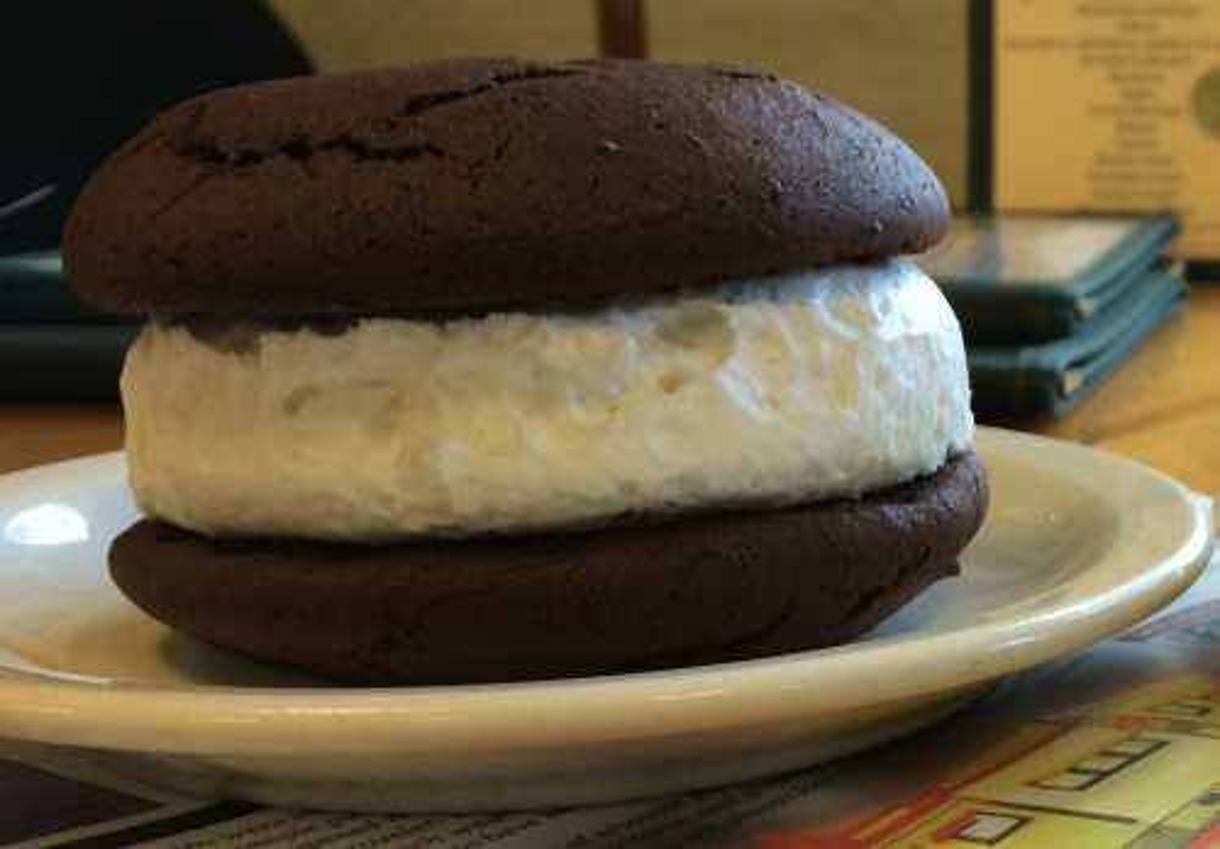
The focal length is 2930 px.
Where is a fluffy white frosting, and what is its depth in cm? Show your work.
Position in the image: (555, 408)
Endpoints: (130, 445), (965, 372)
Span in pixels = √((965 - 130)² + (445 - 372)²) = 838 px
Real span ≈ 11.5 cm
Depth = focal length · real span / span in pixels = 2930 · 11.5 / 838 = 40.2 cm
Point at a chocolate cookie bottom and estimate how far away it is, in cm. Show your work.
Position in the image: (564, 586)
Endpoints: (154, 616), (952, 564)
Span in pixels = √((952 - 154)² + (616 - 564)²) = 800 px
Real span ≈ 10.9 cm
Depth = focal length · real span / span in pixels = 2930 · 10.9 / 800 = 39.9 cm
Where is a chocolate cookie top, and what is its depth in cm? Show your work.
Position in the image: (489, 191)
Endpoints: (71, 220), (928, 169)
Span in pixels = √((928 - 71)² + (220 - 169)²) = 859 px
Real span ≈ 11.7 cm
Depth = focal length · real span / span in pixels = 2930 · 11.7 / 859 = 39.9 cm
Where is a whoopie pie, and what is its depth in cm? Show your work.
Position in the image: (525, 367)
Endpoints: (130, 352), (965, 389)
Span in pixels = √((965 - 130)² + (389 - 352)²) = 836 px
Real span ≈ 11.4 cm
Depth = focal length · real span / span in pixels = 2930 · 11.4 / 836 = 40.0 cm
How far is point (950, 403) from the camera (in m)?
0.437
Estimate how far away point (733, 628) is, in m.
0.401
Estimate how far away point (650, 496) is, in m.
0.395
